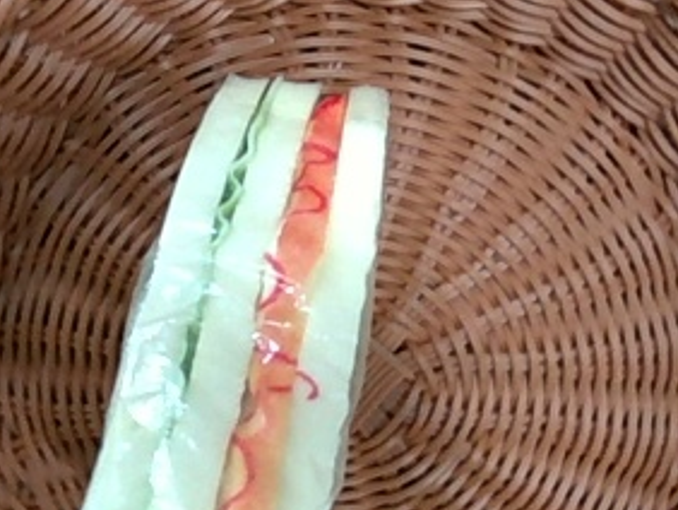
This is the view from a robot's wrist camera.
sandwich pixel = (241,407)
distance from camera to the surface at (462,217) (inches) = 11.0
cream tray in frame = no
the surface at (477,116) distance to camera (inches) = 10.8
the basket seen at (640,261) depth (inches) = 11.0
